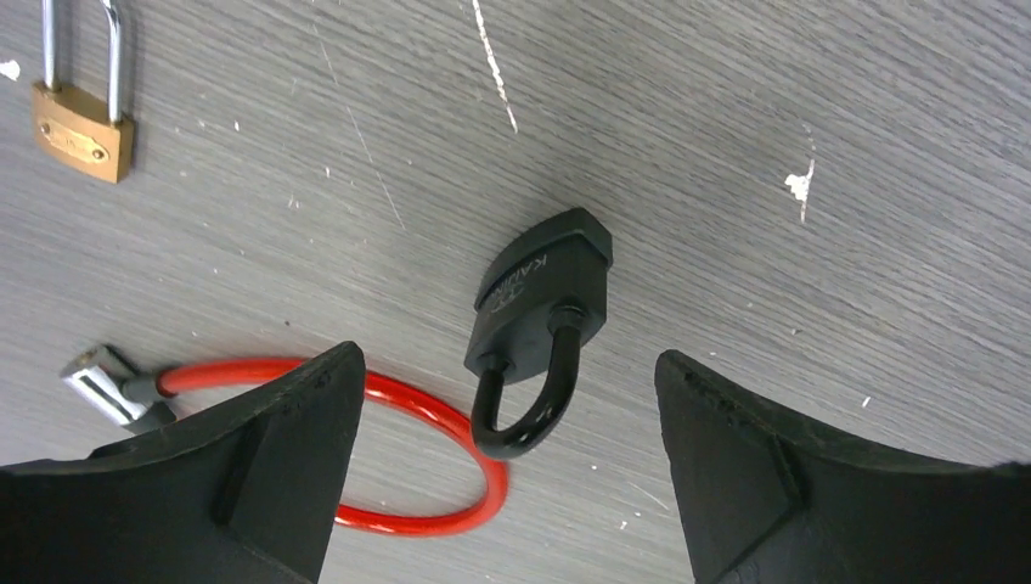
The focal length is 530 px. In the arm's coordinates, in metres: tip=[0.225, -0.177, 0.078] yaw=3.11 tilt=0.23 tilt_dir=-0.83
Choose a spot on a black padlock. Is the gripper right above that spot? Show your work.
Black padlock: pixel (542, 295)
Spot straight below the gripper: (521, 296)
Error right in the picture ≈ 0.007 m
Error up in the picture ≈ 0.003 m
Picture right, in the arm's axes = (cos(yaw), sin(yaw)) = (cos(3.11), sin(3.11)) = (-1.000, 0.032)
Picture up, in the arm's axes = (-sin(yaw), cos(yaw)) = (-0.032, -1.000)
Move = error right × picture right + error up × picture up = 0.007 × (-1.000, 0.032) + 0.003 × (-0.032, -1.000) = (-0.007, -0.003) m
Goal = tip + move = (0.225, -0.177) + (-0.007, -0.003) = (0.218, -0.180) m
Length of the move = √((-0.007)² + (-0.003)²) = 0.008 m
Lined up (within 0.02 m)? 0.008 < 0.02, so yes
